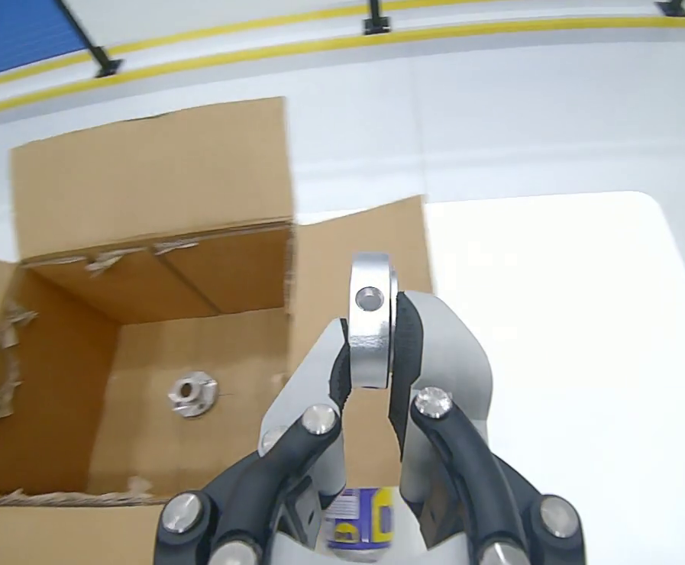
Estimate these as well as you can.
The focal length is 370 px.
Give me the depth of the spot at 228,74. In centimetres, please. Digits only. 192.3
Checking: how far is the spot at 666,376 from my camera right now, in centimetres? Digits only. 36.3
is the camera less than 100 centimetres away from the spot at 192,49 No.
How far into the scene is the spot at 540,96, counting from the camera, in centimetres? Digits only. 148.0
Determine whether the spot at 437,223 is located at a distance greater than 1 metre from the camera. No.
